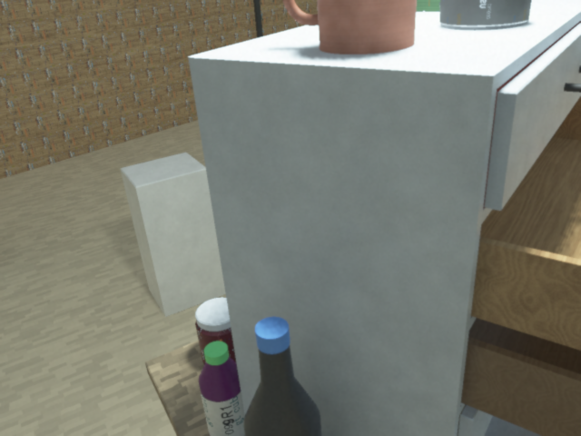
- Pixel (218, 422) is how far from the camera? [cm] Number only.
= 66.7
- Compute the norm of the vector from the bottle at (221, 392) to pixel (516, 197). [cm] Number only.
= 43.3
- Ranking the bottle at (221, 392) and pixel (183, 382) by distance from the camera, which comes out farther?
= pixel (183, 382)
- Range to pixel (486, 404)? [cm] Number only.
= 45.5
